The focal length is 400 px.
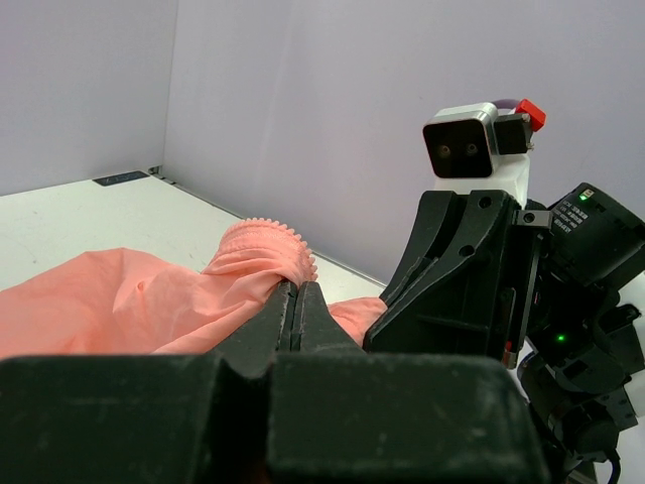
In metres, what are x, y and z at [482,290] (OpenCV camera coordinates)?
(0.084, 0.022, 0.197)

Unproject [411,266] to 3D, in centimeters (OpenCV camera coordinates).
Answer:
(5.1, 1.1, 20.9)

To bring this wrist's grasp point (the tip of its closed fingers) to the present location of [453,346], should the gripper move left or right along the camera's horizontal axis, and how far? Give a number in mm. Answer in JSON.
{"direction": "right", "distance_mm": 73}

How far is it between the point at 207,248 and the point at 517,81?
510 millimetres

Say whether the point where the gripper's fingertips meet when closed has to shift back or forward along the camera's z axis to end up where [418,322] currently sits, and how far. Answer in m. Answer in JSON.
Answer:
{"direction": "forward", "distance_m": 0.036}

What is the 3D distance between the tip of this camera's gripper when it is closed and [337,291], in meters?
0.461

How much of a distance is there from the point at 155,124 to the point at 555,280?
30.63 inches

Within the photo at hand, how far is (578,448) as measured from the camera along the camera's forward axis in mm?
335

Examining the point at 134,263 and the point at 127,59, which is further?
the point at 127,59

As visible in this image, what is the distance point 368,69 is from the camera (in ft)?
2.036

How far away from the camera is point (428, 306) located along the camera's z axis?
189 mm

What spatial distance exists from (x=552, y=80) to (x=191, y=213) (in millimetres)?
592

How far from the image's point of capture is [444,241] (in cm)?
22.0

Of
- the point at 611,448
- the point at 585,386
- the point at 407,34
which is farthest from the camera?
the point at 407,34

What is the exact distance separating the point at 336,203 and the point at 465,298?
1.750 ft

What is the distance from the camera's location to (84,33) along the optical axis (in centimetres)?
60.5

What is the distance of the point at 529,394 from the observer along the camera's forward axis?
1.200ft

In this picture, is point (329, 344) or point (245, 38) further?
point (245, 38)

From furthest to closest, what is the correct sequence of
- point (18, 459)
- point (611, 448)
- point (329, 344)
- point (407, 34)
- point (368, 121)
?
point (368, 121) > point (407, 34) > point (611, 448) > point (329, 344) > point (18, 459)

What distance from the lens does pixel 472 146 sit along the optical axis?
238 mm

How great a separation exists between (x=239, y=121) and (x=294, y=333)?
2.361ft

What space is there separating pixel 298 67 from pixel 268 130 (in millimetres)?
124

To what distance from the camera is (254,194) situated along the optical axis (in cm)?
79.0

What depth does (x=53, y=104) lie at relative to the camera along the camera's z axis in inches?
24.23

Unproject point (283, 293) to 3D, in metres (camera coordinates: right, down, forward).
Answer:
(-0.010, 0.015, 0.127)

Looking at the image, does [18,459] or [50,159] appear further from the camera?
[50,159]

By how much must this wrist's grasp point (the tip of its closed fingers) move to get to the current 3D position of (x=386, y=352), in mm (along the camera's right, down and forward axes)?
(37, 30, 25)
